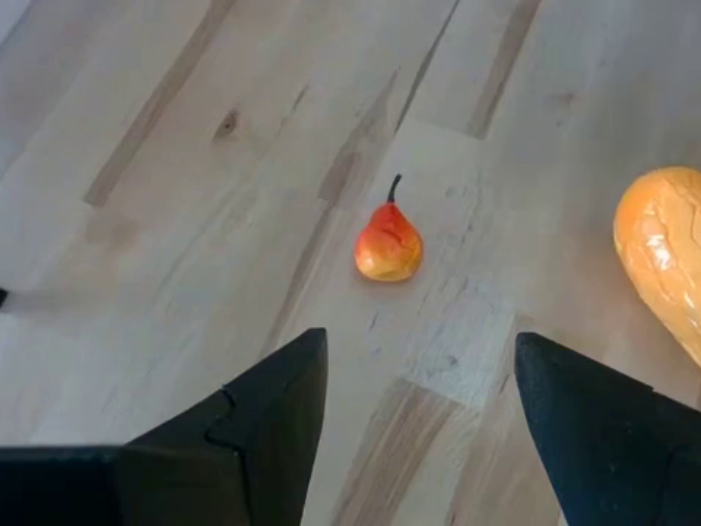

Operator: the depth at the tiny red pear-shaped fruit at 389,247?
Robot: about 20 centimetres
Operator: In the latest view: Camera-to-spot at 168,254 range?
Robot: about 23 centimetres
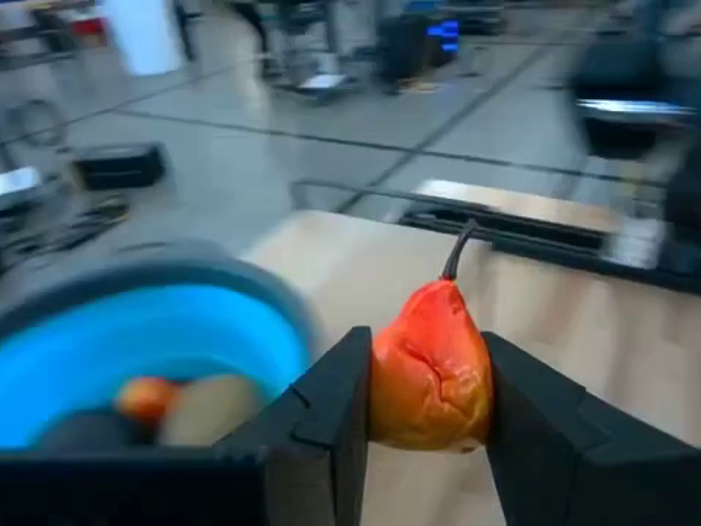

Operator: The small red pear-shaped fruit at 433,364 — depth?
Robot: about 9 centimetres
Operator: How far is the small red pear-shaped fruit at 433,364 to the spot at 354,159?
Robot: about 308 centimetres
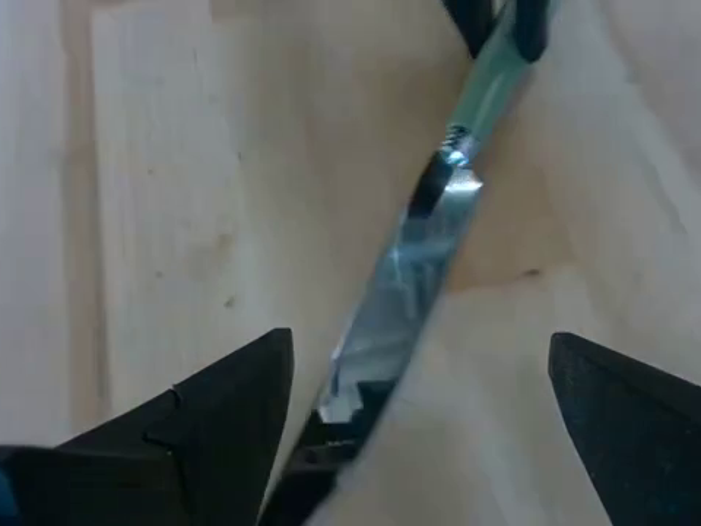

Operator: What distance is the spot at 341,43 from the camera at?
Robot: about 17 centimetres
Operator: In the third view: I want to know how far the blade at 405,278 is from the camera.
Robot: about 13 centimetres
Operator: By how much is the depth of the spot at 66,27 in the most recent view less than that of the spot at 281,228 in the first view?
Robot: 5 centimetres
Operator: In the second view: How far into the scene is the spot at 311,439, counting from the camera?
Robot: about 6 centimetres
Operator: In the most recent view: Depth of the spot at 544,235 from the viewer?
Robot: about 14 centimetres
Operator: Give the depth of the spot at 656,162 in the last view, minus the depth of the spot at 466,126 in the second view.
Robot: -318 centimetres
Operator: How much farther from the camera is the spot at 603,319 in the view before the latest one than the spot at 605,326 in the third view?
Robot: 39 centimetres
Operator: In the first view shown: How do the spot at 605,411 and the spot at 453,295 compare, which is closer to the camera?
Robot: the spot at 605,411
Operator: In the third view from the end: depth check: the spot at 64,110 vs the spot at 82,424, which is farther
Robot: the spot at 64,110
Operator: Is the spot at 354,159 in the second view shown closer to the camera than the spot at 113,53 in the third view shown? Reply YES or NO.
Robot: NO
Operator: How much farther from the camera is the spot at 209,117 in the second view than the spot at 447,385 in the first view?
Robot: 398 centimetres
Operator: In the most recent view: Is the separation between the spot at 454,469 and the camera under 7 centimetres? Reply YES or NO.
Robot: NO
